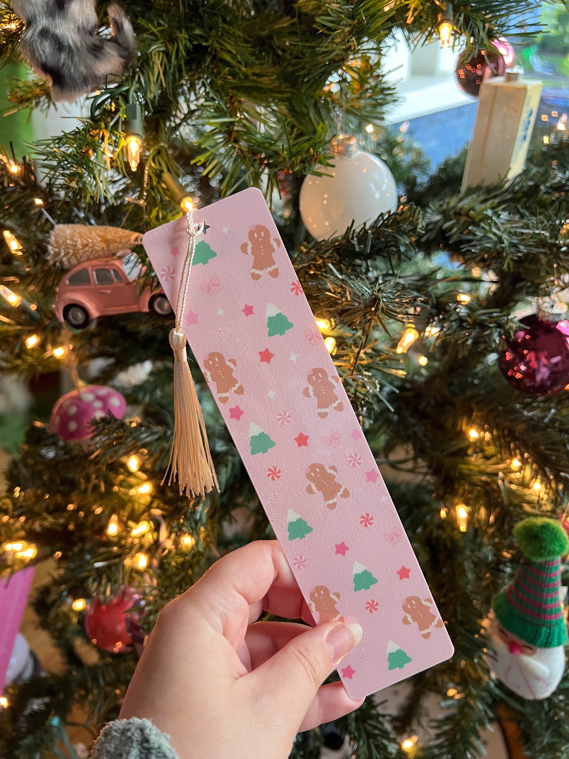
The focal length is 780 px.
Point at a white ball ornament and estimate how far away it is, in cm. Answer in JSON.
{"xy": [347, 193], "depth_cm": 55.6}
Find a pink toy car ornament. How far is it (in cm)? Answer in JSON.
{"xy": [105, 291], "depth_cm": 55.1}
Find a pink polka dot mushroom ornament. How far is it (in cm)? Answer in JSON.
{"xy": [85, 411], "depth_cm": 64.3}
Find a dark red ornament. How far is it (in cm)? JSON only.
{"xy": [111, 622], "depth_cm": 69.1}
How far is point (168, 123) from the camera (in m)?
0.545
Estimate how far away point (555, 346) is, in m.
0.534
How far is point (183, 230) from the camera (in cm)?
47.1
